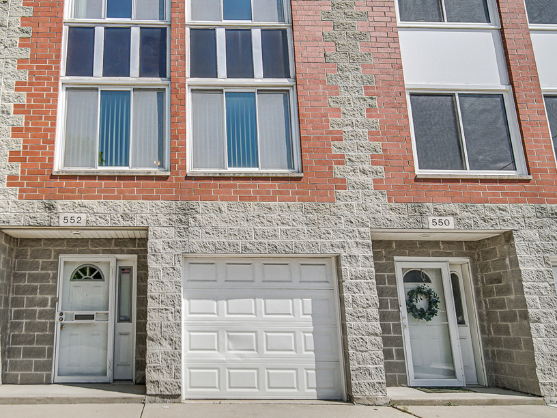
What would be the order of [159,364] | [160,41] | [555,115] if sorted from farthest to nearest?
[555,115] → [160,41] → [159,364]

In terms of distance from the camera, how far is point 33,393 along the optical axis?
621cm

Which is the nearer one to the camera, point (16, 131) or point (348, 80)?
point (16, 131)

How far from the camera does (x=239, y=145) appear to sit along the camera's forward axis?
8.07m

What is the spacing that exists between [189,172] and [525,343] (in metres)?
6.31

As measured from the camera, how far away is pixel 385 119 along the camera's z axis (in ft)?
28.5

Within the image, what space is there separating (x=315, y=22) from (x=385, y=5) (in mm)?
1429

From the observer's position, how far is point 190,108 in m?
7.99

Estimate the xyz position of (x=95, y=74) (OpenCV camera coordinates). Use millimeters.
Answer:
(-3420, -2522, 7692)

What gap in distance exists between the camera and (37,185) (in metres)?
6.80

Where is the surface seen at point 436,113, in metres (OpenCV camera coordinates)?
(2.73, -1.75, 9.12)

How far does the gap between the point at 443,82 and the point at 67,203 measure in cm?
726

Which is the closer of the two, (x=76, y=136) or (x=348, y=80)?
(x=76, y=136)

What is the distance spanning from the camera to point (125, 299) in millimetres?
7809

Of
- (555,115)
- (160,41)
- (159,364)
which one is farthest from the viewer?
(555,115)

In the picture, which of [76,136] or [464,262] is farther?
[464,262]

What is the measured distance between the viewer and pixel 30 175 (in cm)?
681

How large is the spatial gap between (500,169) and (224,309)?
18.4ft

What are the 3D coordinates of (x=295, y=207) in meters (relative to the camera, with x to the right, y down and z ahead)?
(0.19, -0.03, 7.86)

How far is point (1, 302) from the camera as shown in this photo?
6.66m

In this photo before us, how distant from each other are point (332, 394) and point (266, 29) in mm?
6662

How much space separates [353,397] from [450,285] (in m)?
3.16

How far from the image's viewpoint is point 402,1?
31.4 feet
